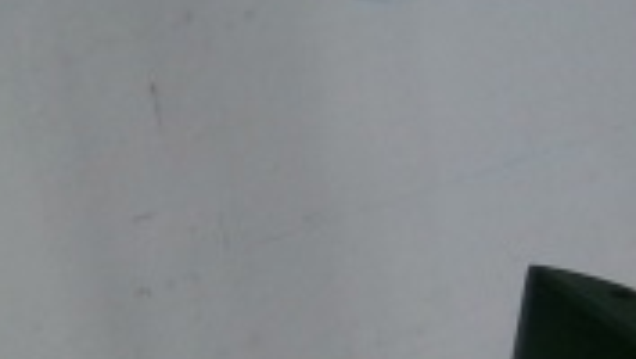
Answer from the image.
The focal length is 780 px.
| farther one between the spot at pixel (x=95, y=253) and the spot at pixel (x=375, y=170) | the spot at pixel (x=375, y=170) |
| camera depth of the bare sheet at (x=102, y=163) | 26.6 centimeters |
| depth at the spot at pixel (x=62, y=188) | 26.1 centimeters |
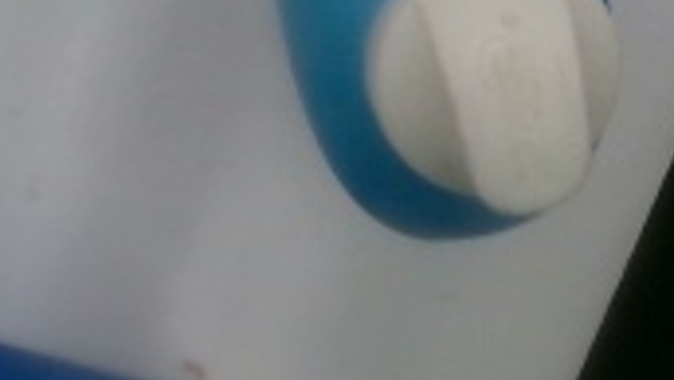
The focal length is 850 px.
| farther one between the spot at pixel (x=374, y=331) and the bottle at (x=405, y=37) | the spot at pixel (x=374, y=331) |
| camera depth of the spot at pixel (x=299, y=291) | 32.5 centimeters |
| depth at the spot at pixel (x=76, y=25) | 28.9 centimeters |
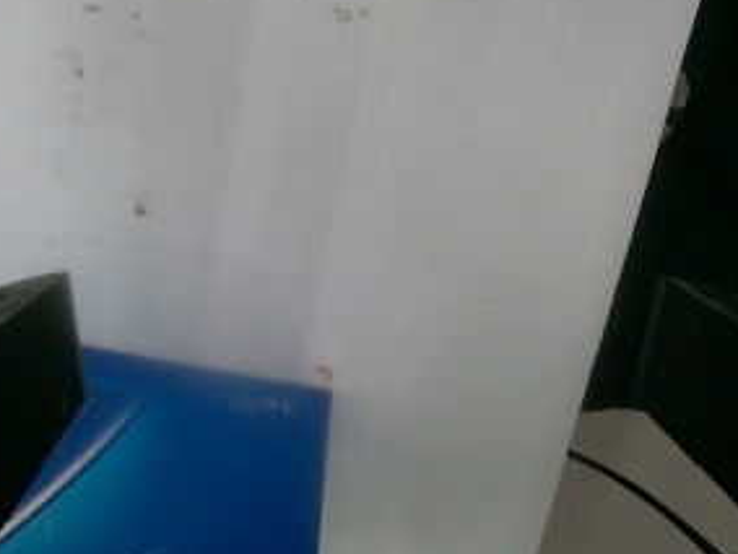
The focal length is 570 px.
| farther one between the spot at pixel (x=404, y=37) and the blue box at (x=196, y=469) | the spot at pixel (x=404, y=37) |
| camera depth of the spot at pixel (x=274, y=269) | 30.4 centimeters |
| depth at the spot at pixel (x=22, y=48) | 26.9 centimeters |
